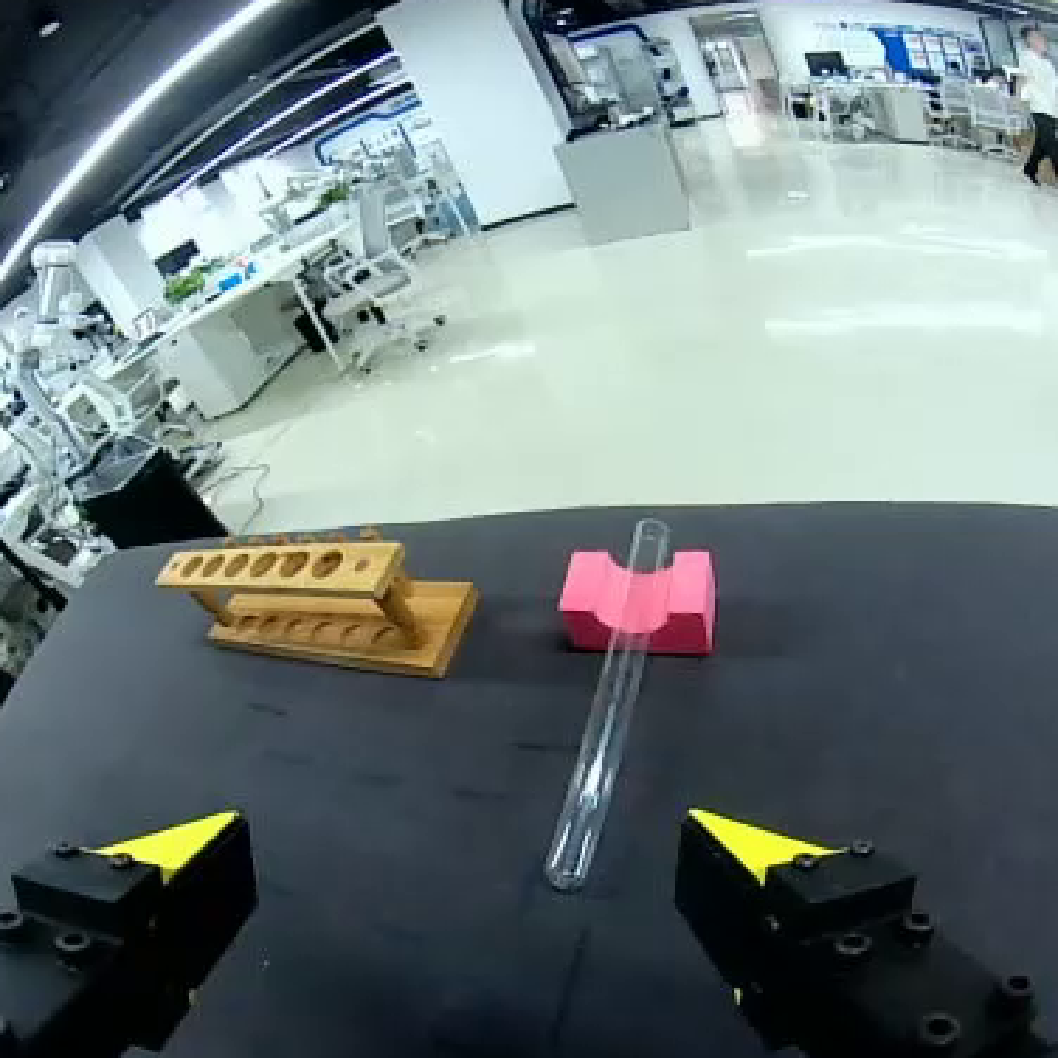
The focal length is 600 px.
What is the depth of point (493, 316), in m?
2.943
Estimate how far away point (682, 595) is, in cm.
29.1
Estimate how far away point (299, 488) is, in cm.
240.8
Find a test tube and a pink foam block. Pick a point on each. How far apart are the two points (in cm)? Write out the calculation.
Test tube: pixel (609, 718), depth: about 29.7 cm
Pink foam block: pixel (671, 606), depth: about 29.0 cm
Offset across the image: about 6.5 cm
Depth offset = 29.7 - 29.0 = 0.7 cm
Straight-line distance = sqrt(offset across the image^2 + depth offset^2) = sqrt(6.5^2 + 0.7^2) = 6.5 cm
